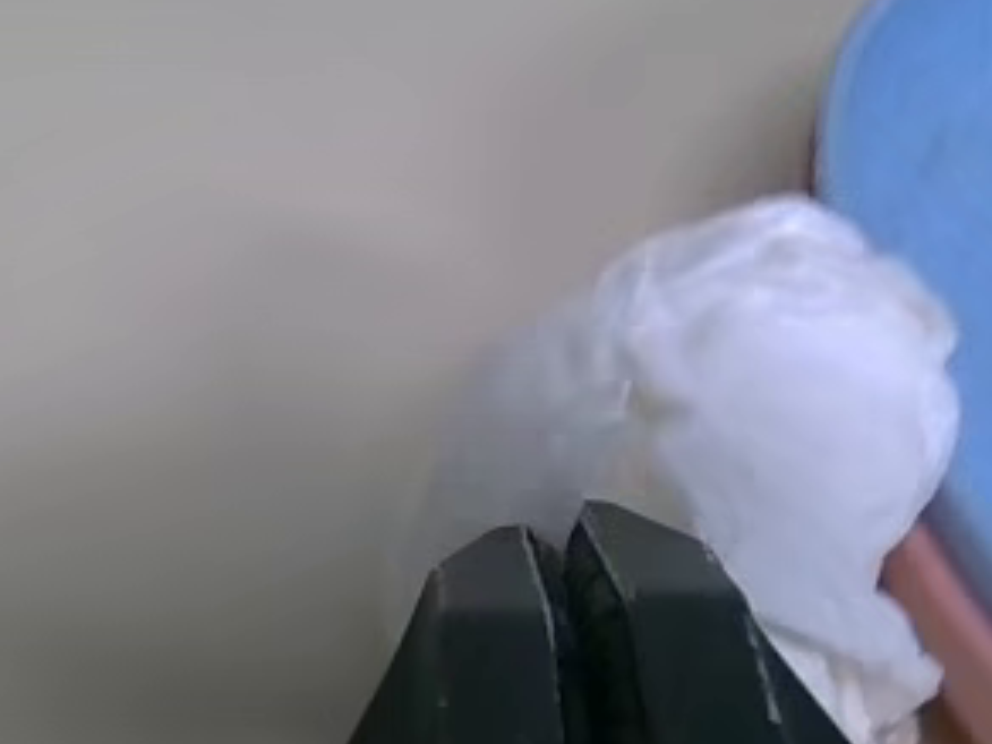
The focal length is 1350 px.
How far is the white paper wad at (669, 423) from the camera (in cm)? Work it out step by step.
Real span ≈ 3.8 cm
Opposite edges: (492, 359), (920, 514)
Span in pixels = √((920 − 492)² + (514 − 359)²) = 455 px
Distance from the camera = focal length × real span / span in pixels = 1350 × 3.8 / 455 = 11.3 cm
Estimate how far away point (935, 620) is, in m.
0.122
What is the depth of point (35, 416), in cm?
15.2
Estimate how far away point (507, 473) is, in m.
0.113
